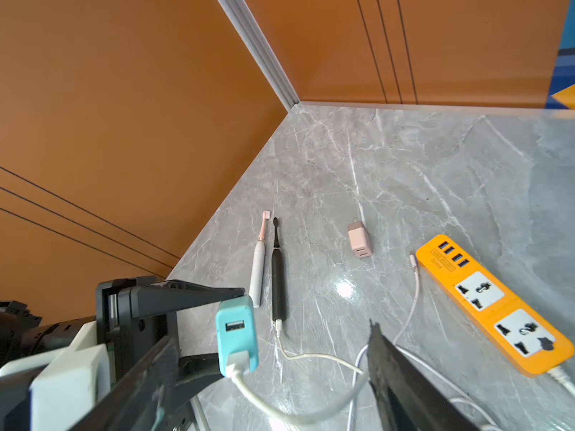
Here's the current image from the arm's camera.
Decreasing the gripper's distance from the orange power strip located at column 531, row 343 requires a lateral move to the right.
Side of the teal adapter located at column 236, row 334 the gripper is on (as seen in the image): right
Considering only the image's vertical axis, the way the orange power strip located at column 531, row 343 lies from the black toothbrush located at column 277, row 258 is down.
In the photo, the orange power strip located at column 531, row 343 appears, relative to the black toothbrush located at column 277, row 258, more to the right.
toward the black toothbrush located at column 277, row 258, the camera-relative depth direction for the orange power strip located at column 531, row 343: farther
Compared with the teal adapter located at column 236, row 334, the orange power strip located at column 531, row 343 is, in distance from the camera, farther.
